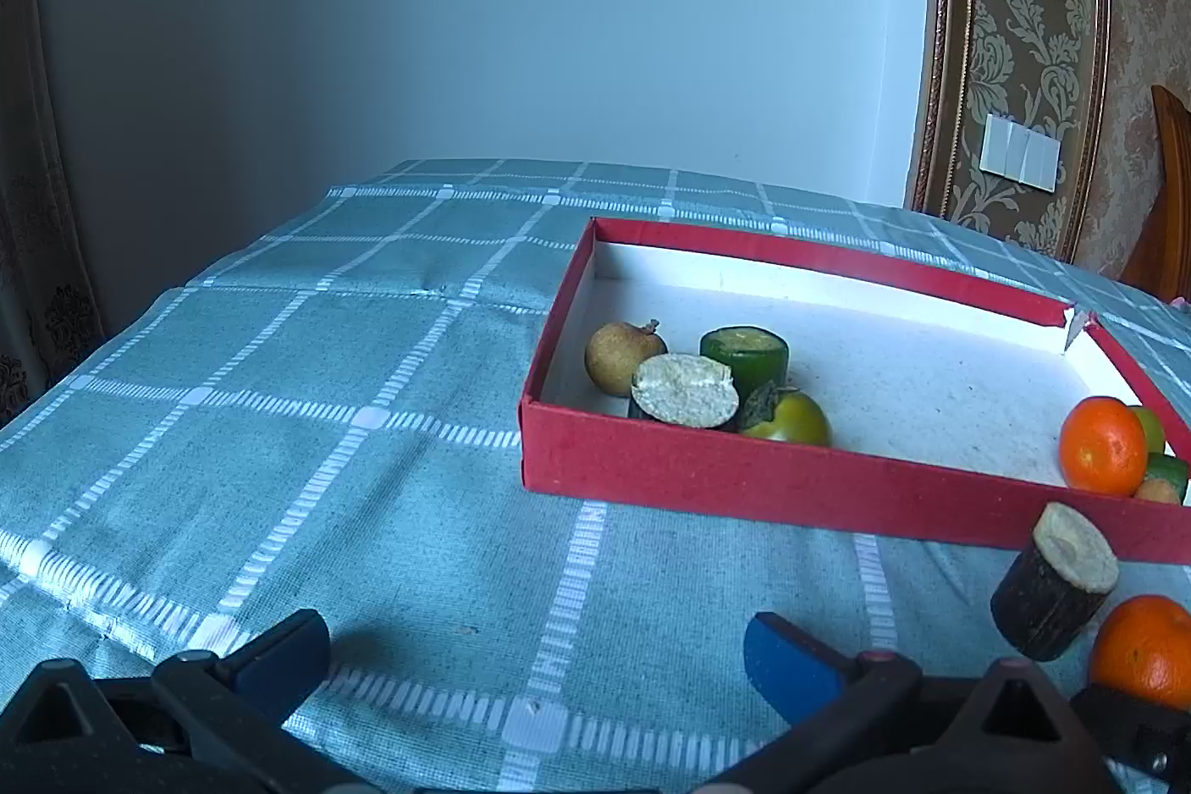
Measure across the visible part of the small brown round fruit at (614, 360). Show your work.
True span ≈ 2.9 cm
Edge pixels: (594, 383), (644, 326)
Apparent span = √((644 − 594)² + (383 − 326)²) = 76 px
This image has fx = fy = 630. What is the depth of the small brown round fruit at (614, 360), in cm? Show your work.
Distance = focal length × true span ÷ apparent span = 630 × 2.9 ÷ 76 = 24.0 cm
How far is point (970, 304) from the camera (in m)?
0.297
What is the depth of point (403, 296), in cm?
32.0
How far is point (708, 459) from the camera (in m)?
0.176
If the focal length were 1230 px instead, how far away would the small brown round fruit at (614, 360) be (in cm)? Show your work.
Distance = focal length × true span ÷ apparent span = 1230 × 2.9 ÷ 76 = 46.9 cm
